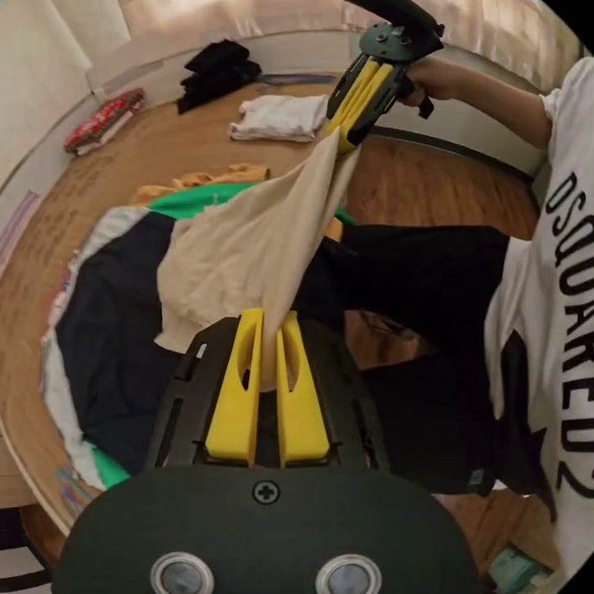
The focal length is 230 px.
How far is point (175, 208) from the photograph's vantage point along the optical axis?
46.4cm

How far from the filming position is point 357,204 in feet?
3.853

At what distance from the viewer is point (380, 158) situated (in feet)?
4.333

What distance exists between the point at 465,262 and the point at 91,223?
1057 mm

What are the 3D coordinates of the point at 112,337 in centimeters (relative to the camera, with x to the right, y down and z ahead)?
(-34.8, 7.2, 34.6)

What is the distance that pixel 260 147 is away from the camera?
640mm

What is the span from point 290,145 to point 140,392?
743mm

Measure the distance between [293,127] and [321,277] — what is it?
1.698 ft

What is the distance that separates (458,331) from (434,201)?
1.190 m

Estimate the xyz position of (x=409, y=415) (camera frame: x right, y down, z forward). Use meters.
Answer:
(0.152, 0.152, 0.263)

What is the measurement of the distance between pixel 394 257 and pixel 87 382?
0.589m

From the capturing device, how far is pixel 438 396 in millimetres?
265

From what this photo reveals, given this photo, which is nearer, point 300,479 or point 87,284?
point 300,479

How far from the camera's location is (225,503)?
38 mm

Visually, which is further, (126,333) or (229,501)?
(126,333)

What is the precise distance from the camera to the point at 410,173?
1.254 metres

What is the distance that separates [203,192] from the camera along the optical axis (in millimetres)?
479

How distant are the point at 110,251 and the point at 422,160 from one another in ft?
5.757

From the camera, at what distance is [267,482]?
0.045m

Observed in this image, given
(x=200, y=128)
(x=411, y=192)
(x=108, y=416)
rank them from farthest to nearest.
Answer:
(x=411, y=192), (x=200, y=128), (x=108, y=416)

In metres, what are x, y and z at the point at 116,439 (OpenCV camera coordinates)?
(-0.300, 0.238, 0.264)

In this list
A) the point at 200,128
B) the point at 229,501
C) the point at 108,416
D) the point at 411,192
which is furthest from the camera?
the point at 411,192
